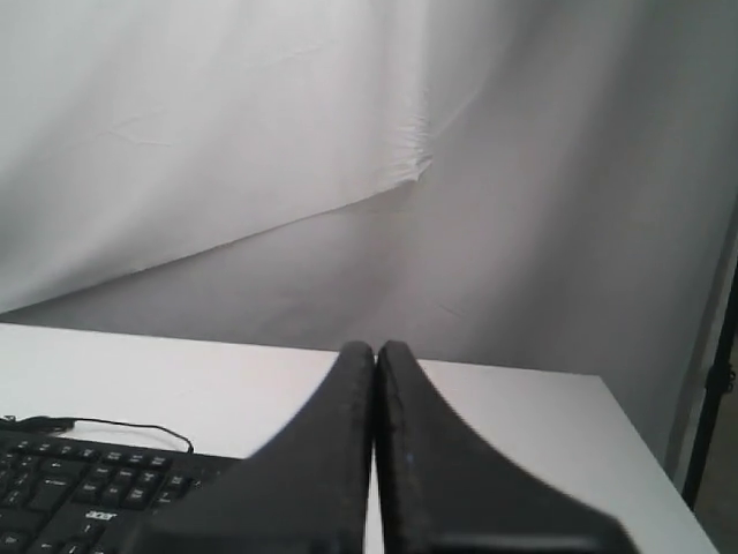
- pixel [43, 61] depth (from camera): 81 centimeters
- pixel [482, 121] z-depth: 85 centimeters
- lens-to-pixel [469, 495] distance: 6 centimeters
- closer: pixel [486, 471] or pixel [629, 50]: pixel [486, 471]
